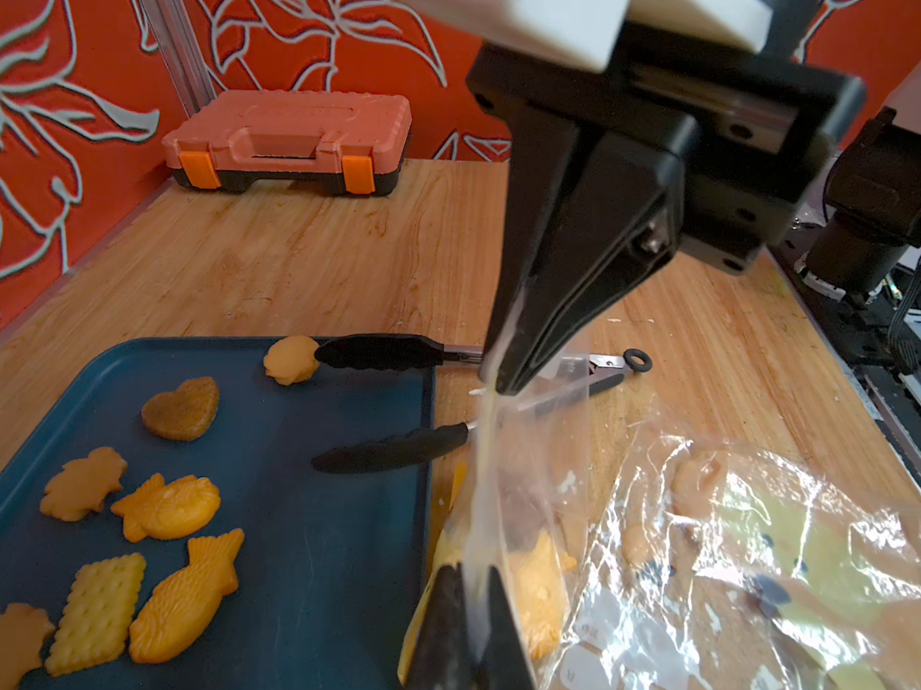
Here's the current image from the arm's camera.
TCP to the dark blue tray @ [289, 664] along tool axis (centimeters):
6.1
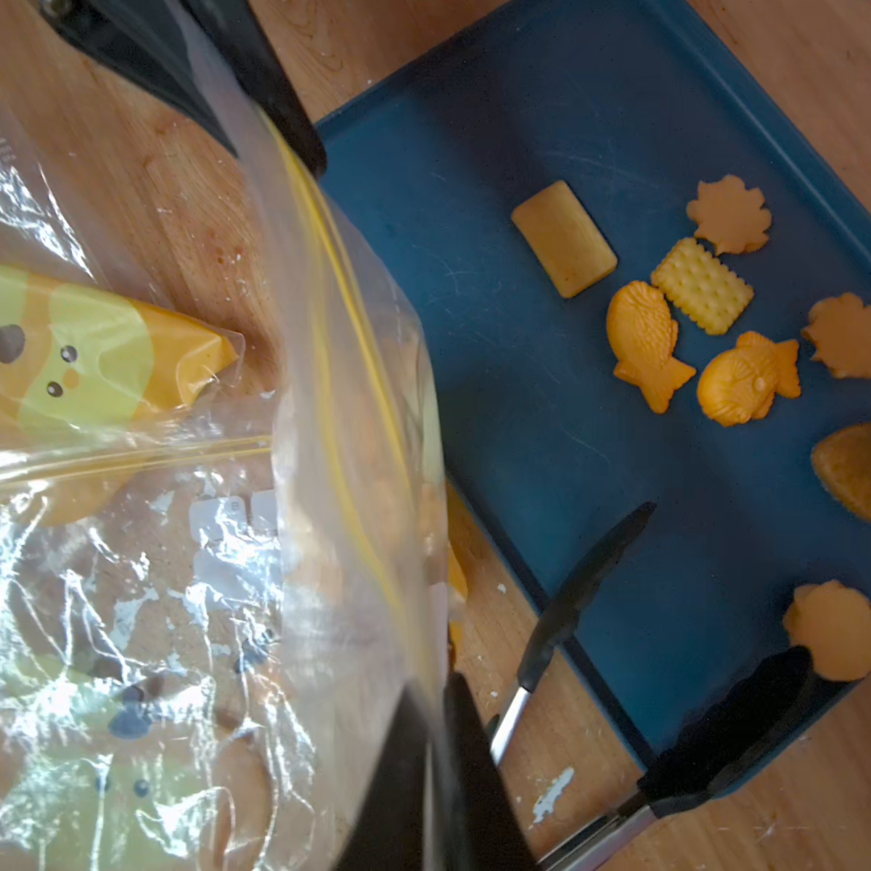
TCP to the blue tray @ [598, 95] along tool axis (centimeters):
28.2
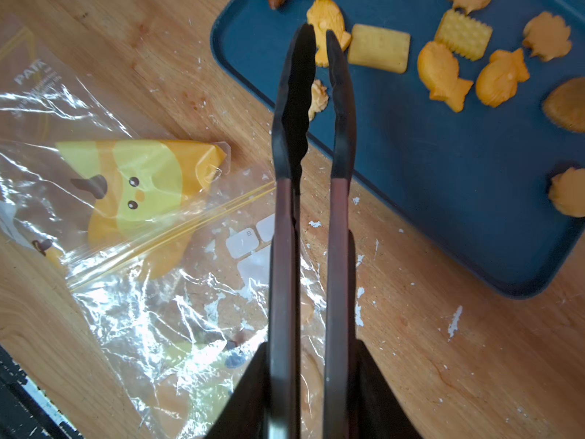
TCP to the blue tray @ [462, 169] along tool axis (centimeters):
16.6
